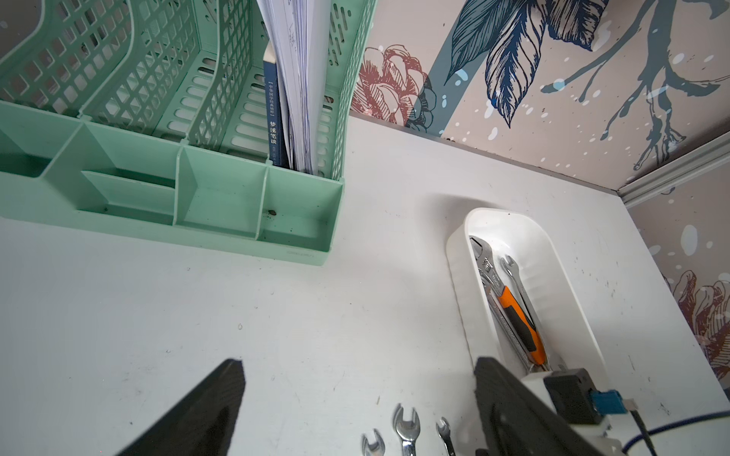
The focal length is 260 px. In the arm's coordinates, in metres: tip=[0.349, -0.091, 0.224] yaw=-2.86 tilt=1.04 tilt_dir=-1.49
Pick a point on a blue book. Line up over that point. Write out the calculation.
Blue book: pixel (277, 151)
Where the gripper would land: (295, 378)
Offset right in the picture ≈ -0.054 m
Offset up in the picture ≈ 0.192 m
Picture right, in the arm's axes = (cos(yaw), sin(yaw)) = (cos(-2.86), sin(-2.86)) = (-0.961, -0.278)
Picture up, in the arm's axes = (-sin(yaw), cos(yaw)) = (0.278, -0.961)
Move = offset right × picture right + offset up × picture up = -0.054 × (-0.961, -0.278) + 0.192 × (0.278, -0.961) = (0.105, -0.170) m
Goal = tip + move = (0.349, -0.091) + (0.105, -0.170) = (0.454, -0.261) m
Distance to move = √(0.105² + (-0.170)²) = 0.200 m
Already lined up (within 0.02 m)? 0.200 ≥ 0.02, so no
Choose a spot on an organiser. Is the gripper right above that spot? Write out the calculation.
Organiser: pixel (135, 138)
Where the gripper would land: (295, 378)
Offset right in the picture ≈ -0.184 m
Offset up in the picture ≈ 0.185 m
Picture right, in the arm's axes = (cos(yaw), sin(yaw)) = (cos(-2.86), sin(-2.86)) = (-0.961, -0.278)
Picture up, in the arm's axes = (-sin(yaw), cos(yaw)) = (0.278, -0.961)
Move = offset right × picture right + offset up × picture up = -0.184 × (-0.961, -0.278) + 0.185 × (0.278, -0.961) = (0.228, -0.127) m
Goal = tip + move = (0.349, -0.091) + (0.228, -0.127) = (0.577, -0.218) m
Distance to move = √(0.228² + (-0.127)²) = 0.261 m
Lined up (within 0.02 m)? 0.261 ≥ 0.02, so no
